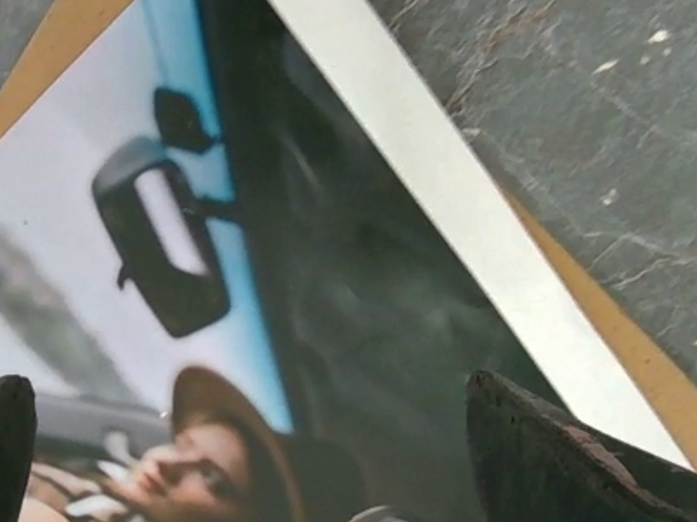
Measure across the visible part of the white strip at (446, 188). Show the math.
Physical size: about 1.6 cm
Endpoints: (422, 206), (480, 165)
Size in pixels = sqrt((480 - 422)^2 + (206 - 165)^2) = 71 px
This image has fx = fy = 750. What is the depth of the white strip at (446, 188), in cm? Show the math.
Distance from the camera = focal length * physical size / size in pixels = 750 * 1.6 / 71 = 16.9 cm
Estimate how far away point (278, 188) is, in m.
0.18
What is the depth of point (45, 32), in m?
0.19
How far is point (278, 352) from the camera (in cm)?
20.8
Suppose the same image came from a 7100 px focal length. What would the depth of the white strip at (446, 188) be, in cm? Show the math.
Distance from the camera = focal length * physical size / size in pixels = 7100 * 1.6 / 71 = 160.0 cm
